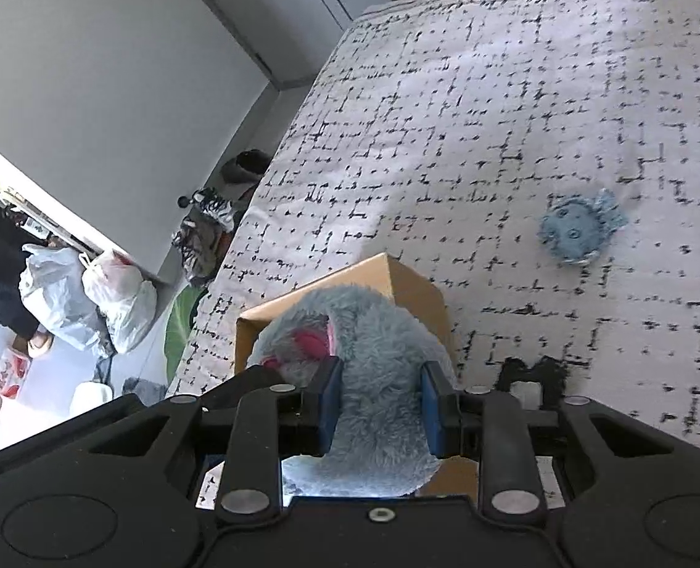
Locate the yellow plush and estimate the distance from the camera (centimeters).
I can't find the yellow plush in this picture.

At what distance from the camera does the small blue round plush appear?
31.9cm

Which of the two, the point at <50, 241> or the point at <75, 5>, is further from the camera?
the point at <50, 241>

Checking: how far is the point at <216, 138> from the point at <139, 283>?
59.3cm

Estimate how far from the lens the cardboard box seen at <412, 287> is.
31.8cm

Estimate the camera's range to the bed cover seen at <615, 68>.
38.2cm

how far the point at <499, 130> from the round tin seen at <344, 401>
I don't see the round tin anywhere in the frame.

